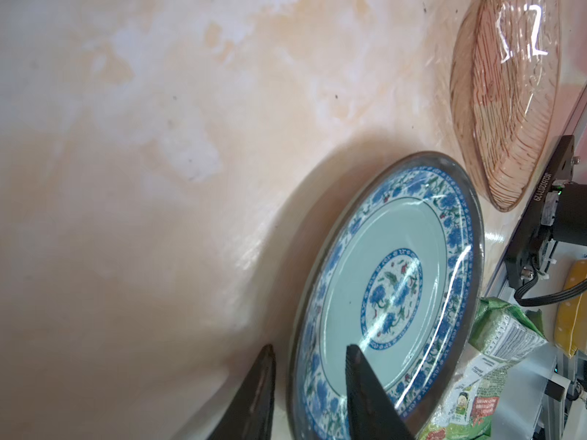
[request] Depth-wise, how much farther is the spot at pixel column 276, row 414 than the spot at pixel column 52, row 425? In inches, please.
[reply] 1.6
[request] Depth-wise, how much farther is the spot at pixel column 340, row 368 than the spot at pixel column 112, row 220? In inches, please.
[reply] 2.1
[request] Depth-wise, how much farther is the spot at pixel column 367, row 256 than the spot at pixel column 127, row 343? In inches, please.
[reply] 1.7
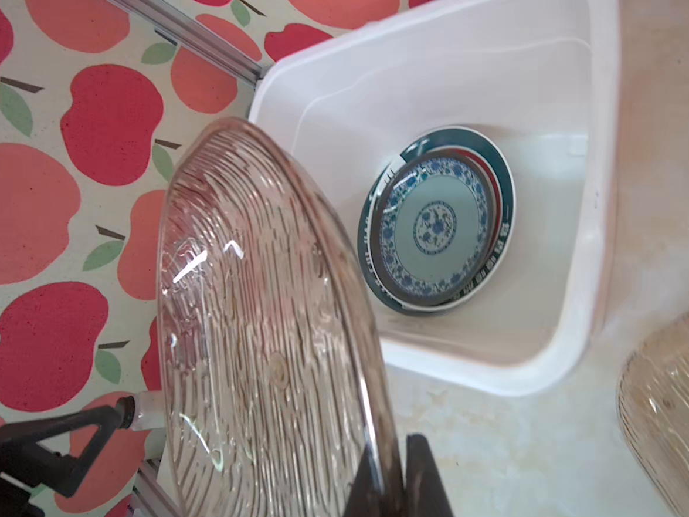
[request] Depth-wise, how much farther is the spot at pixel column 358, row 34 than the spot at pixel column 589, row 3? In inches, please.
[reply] 4.7
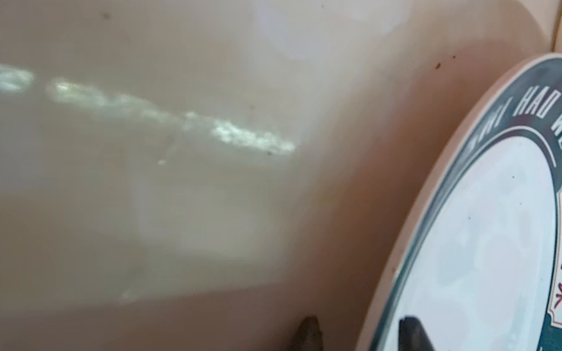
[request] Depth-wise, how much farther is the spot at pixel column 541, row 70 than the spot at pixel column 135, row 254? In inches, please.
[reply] 1.3
